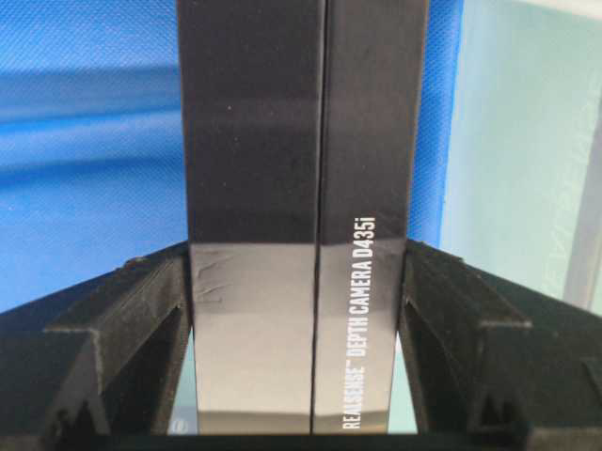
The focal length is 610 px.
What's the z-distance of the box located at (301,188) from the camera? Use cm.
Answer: Roughly 13.3 cm
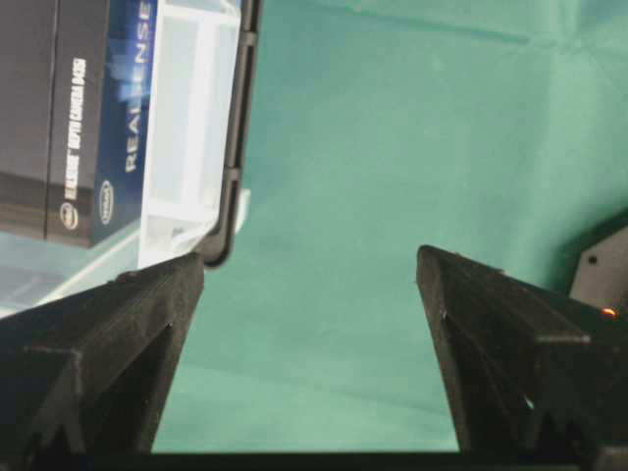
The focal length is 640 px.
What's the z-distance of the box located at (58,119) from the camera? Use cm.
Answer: Roughly 27.5 cm
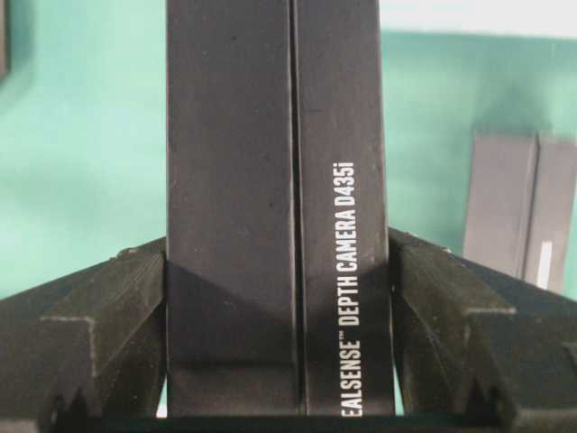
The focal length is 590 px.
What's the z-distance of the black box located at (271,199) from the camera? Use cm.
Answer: Roughly 12.7 cm
